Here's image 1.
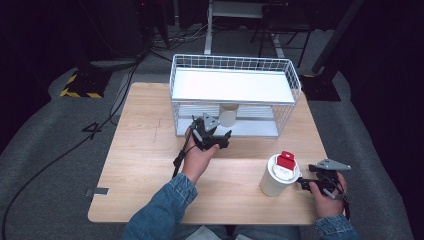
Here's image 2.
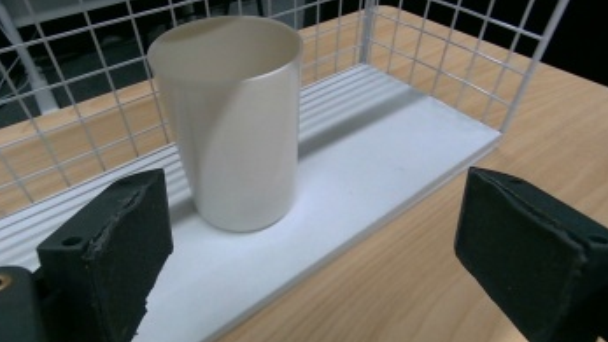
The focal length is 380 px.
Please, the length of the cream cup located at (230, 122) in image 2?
It comes to about 11.8 cm.

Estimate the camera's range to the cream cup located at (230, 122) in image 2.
16.9 cm or so.

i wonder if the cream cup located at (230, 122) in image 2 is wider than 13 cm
No

